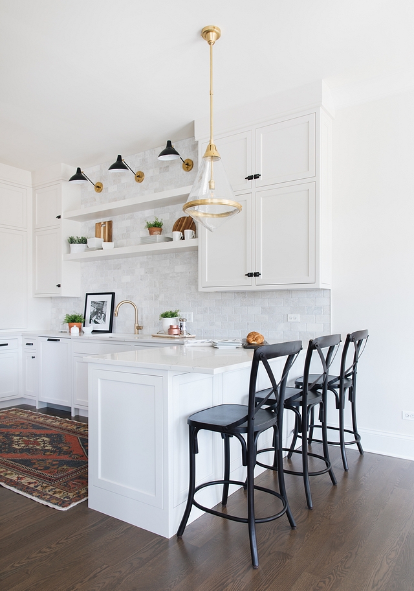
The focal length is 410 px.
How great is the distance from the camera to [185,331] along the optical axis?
420cm

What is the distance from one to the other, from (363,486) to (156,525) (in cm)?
138

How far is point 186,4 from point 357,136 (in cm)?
176

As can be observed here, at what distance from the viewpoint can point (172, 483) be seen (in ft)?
6.91

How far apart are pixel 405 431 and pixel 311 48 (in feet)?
9.64

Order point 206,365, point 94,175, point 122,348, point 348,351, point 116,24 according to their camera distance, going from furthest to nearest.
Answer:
1. point 94,175
2. point 122,348
3. point 348,351
4. point 116,24
5. point 206,365

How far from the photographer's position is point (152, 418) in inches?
85.6

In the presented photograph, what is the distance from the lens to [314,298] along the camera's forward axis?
3.63 m

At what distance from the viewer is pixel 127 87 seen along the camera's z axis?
11.3ft

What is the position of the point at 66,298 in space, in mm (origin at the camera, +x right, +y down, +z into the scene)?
(-1925, 40, 5645)

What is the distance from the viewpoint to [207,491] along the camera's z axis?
93.4 inches

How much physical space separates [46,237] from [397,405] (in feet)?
15.0

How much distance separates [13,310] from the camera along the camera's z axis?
5.41 meters

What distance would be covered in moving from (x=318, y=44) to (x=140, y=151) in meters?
2.49

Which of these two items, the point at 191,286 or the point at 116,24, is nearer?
the point at 116,24

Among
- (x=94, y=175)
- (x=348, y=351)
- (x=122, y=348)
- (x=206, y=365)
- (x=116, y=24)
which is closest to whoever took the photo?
(x=206, y=365)

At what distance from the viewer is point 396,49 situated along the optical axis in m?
2.95

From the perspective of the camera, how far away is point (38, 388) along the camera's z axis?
4934 millimetres

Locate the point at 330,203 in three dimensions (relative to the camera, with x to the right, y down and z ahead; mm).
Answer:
(1058, -792, 3543)

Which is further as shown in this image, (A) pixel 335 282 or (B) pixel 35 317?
(B) pixel 35 317

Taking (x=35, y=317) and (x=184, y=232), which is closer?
(x=184, y=232)

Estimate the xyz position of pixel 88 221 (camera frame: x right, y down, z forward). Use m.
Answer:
(-1.57, -0.97, 5.45)

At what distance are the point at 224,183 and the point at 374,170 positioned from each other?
1514mm
